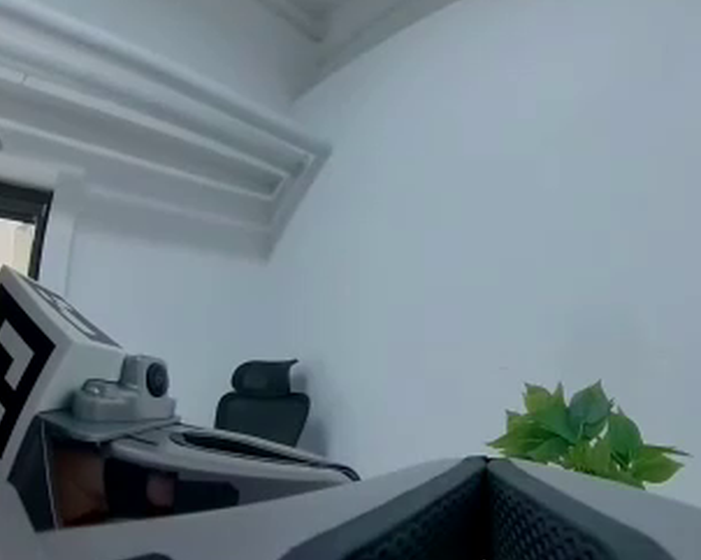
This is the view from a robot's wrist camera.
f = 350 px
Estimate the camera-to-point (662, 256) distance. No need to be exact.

2ft.

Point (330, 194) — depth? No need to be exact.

5ft.

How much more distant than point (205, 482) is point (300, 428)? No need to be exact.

4ft.

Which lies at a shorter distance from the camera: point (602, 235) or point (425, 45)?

Point (602, 235).

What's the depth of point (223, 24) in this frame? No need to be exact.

6ft.

